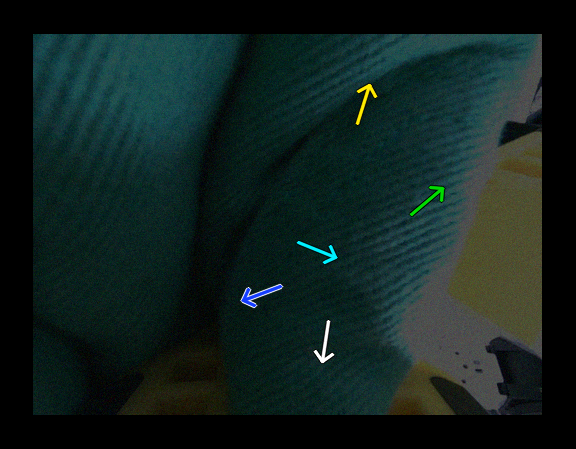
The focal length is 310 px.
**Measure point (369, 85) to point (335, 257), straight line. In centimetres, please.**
About 2.7 cm

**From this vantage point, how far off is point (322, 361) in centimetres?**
About 5.1 cm

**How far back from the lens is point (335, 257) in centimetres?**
About 4.9 cm

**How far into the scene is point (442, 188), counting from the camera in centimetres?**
About 4.7 cm

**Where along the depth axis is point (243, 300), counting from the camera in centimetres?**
About 5.5 cm

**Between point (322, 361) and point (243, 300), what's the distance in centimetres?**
About 1.7 cm

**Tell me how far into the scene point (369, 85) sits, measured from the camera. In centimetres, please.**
About 4.7 cm

